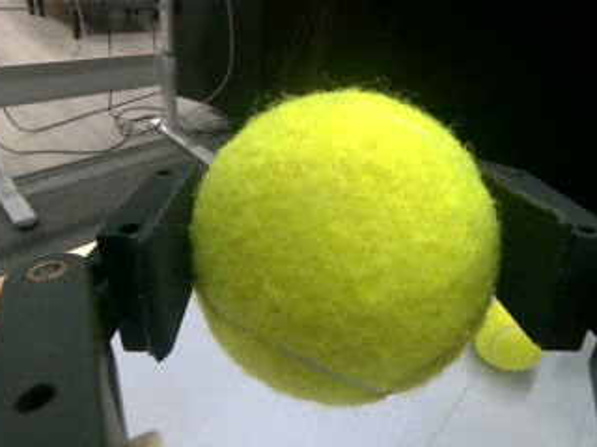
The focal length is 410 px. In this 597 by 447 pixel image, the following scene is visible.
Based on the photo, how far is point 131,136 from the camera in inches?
79.93

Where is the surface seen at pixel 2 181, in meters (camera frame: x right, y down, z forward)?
(-1.085, -0.154, 1.504)

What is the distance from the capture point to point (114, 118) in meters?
2.152

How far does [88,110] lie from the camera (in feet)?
7.159

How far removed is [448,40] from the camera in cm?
110.7

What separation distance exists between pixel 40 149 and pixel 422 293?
2100 mm

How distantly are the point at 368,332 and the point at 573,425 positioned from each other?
1.322 ft

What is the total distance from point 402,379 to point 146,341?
5.4 centimetres

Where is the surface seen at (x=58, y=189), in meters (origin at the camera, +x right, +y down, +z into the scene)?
(-0.937, -0.135, 1.601)

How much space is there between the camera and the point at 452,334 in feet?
0.271

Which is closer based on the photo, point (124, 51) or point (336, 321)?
point (336, 321)

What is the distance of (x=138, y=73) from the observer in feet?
6.084

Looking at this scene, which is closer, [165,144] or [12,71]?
[12,71]

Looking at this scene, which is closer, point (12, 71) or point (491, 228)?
point (491, 228)

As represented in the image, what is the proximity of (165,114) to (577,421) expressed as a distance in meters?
2.034

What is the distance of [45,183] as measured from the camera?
5.298 ft

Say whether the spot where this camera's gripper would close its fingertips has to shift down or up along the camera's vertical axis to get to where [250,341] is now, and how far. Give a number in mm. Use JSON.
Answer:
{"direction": "down", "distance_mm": 30}

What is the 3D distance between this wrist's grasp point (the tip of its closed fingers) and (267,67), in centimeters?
181.0

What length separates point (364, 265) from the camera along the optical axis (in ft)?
0.248

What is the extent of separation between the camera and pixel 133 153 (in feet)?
6.253

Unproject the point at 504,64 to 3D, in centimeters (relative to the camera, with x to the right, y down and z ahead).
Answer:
(51.4, -39.7, 98.8)

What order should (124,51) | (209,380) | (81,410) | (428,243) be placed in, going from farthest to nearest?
1. (124,51)
2. (209,380)
3. (428,243)
4. (81,410)

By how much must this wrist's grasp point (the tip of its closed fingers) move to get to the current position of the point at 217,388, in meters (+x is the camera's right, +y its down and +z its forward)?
(-0.074, 0.141, 0.227)

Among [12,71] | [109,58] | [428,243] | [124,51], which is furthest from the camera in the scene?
[124,51]

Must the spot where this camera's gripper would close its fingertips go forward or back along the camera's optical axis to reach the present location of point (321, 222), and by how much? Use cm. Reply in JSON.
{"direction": "back", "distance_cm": 3.1}

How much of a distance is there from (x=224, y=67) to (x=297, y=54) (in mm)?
476

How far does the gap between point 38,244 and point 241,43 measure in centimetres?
117.1
